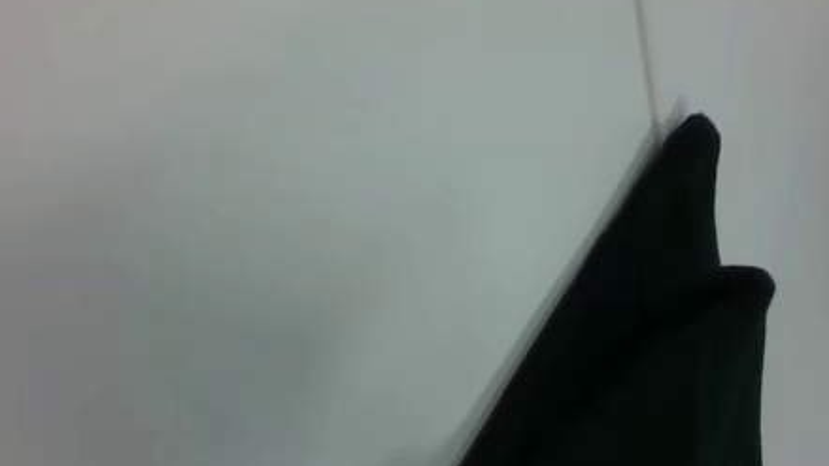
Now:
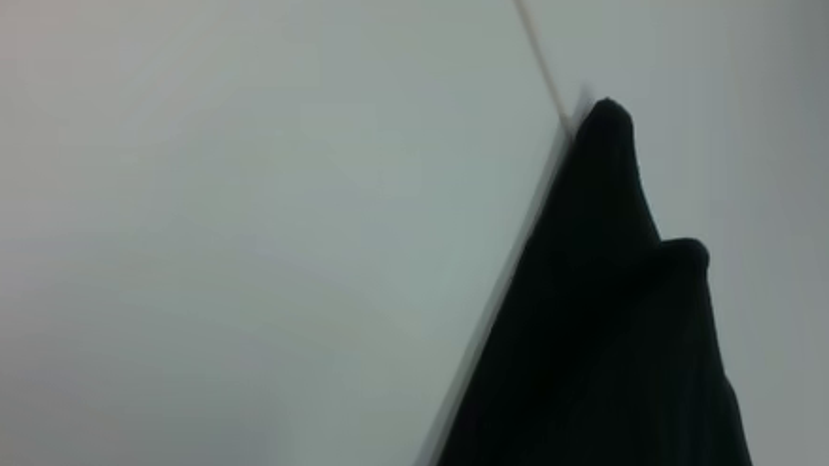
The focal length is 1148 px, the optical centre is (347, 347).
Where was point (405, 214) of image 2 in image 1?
[495, 177]
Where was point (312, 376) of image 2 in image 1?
[382, 315]
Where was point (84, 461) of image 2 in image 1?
[159, 340]
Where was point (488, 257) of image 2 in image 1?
[561, 242]
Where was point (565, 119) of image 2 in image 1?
[657, 124]
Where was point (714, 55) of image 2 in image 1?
[799, 101]
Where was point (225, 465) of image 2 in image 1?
[287, 380]
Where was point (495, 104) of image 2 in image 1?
[596, 92]
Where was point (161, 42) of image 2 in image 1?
out of view
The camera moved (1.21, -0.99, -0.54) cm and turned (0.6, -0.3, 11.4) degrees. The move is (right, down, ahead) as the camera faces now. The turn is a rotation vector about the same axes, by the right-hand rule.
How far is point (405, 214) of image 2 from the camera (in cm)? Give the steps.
Same point in image 1: (495, 177)
Lens distortion: small
With the camera's turn undone = (495, 177) rotated by (-0.6, 0.3, -11.4) degrees = (466, 163)
Parallax in x = 466 - 405 = 61 px
Pixels from centre = 466 - 347 = 119 px
Depth = (focal length * move right - pixels from centre * move ahead) / parallax = (1148 * 1.21 - 119 * (-0.54)) / 61 = (1389.08 - (-64.26)) / 61 = 1453.34 / 61 = 23.8 cm
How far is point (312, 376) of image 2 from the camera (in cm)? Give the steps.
Same point in image 1: (382, 315)
Lens distortion: small
With the camera's turn undone = (382, 315) rotated by (-0.6, 0.3, -11.4) degrees = (382, 320)
Parallax in x = 382 - 312 = 70 px
Pixels from centre = 382 - 347 = 35 px
Depth = (focal length * move right - pixels from centre * move ahead) / parallax = (1148 * 1.21 - 35 * (-0.54)) / 70 = (1389.08 - (-18.9)) / 70 = 1407.98 / 70 = 20.1 cm
